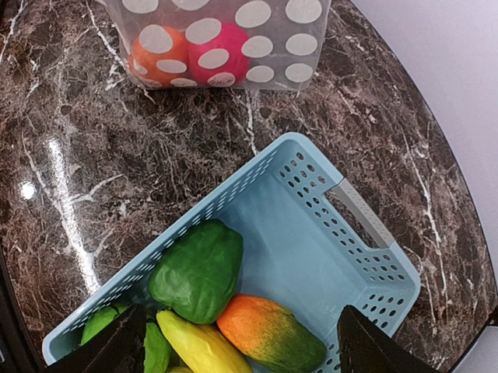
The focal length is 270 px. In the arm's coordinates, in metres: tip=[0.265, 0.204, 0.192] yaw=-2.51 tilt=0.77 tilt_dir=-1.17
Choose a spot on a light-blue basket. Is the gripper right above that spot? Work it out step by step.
Light-blue basket: pixel (306, 260)
Going straight down, the gripper lands at: (213, 293)
Error right in the picture ≈ 0.110 m
Error up in the picture ≈ 0.027 m
Picture right, in the arm's axes = (cos(yaw), sin(yaw)) = (cos(-2.51), sin(-2.51)) = (-0.807, -0.590)
Picture up, in the arm's axes = (-sin(yaw), cos(yaw)) = (0.590, -0.807)
Move = error right × picture right + error up × picture up = 0.110 × (-0.807, -0.590) + 0.027 × (0.590, -0.807) = (-0.073, -0.087) m
New position = tip + move = (0.265, 0.204) + (-0.073, -0.087) = (0.192, 0.117) m
Distance to move = √((-0.073)² + (-0.087)²) = 0.114 m
Lined up (within 0.02 m)? 0.114 ≥ 0.02, so no
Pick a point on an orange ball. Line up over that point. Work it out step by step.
Orange ball: pixel (158, 58)
Going straight down, the gripper lands at: (213, 293)
Error right in the picture ≈ -0.061 m
Error up in the picture ≈ 0.197 m
Picture right, in the arm's axes = (cos(yaw), sin(yaw)) = (cos(-2.51), sin(-2.51)) = (-0.807, -0.590)
Picture up, in the arm's axes = (-sin(yaw), cos(yaw)) = (0.590, -0.807)
Move = error right × picture right + error up × picture up = -0.061 × (-0.807, -0.590) + 0.197 × (0.590, -0.807) = (0.165, -0.123) m
New position = tip + move = (0.265, 0.204) + (0.165, -0.123) = (0.430, 0.081) m
Distance to move = √(0.165² + (-0.123)²) = 0.206 m
Already lined up (within 0.02 m)? 0.206 ≥ 0.02, so no
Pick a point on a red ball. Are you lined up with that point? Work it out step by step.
Red ball: pixel (219, 64)
Going straight down, the gripper lands at: (213, 293)
Error right in the picture ≈ -0.005 m, after correcting for the viewing angle (in raw pixels, the point is right of the landing spot)
Error up in the picture ≈ 0.197 m
Picture right, in the arm's axes = (cos(yaw), sin(yaw)) = (cos(-2.51), sin(-2.51)) = (-0.807, -0.590)
Picture up, in the arm's axes = (-sin(yaw), cos(yaw)) = (0.590, -0.807)
Move = error right × picture right + error up × picture up = -0.005 × (-0.807, -0.590) + 0.197 × (0.590, -0.807) = (0.120, -0.156) m
New position = tip + move = (0.265, 0.204) + (0.120, -0.156) = (0.385, 0.048) m
Distance to move = √(0.120² + (-0.156)²) = 0.197 m
Lined up (within 0.02 m)? 0.197 ≥ 0.02, so no
